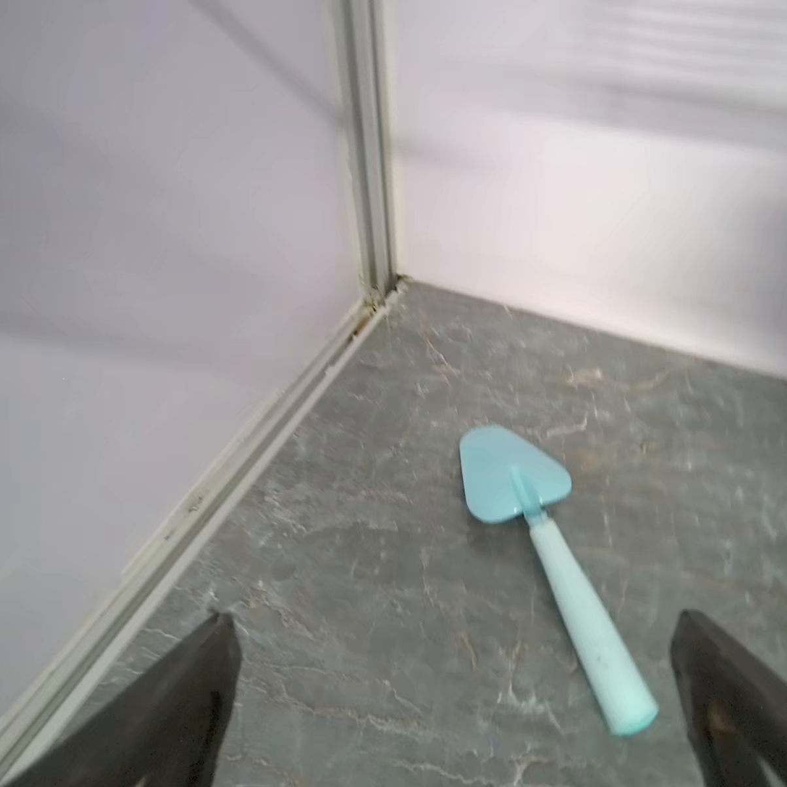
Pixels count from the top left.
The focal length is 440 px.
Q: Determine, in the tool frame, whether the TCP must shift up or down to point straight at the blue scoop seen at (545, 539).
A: Down.
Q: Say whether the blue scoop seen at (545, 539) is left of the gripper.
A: no
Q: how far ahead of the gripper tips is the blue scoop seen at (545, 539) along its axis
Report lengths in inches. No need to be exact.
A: 6 inches forward.
